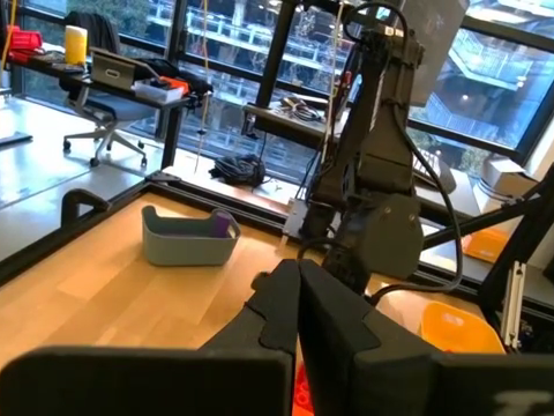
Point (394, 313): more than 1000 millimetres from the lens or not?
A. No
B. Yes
A
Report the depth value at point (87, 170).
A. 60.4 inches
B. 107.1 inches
B
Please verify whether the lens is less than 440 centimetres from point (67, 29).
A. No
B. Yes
B
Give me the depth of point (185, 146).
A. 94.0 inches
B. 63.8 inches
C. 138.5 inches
C
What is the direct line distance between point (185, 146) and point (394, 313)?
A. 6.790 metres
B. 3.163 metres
B
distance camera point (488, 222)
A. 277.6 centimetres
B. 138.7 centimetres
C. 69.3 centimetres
C
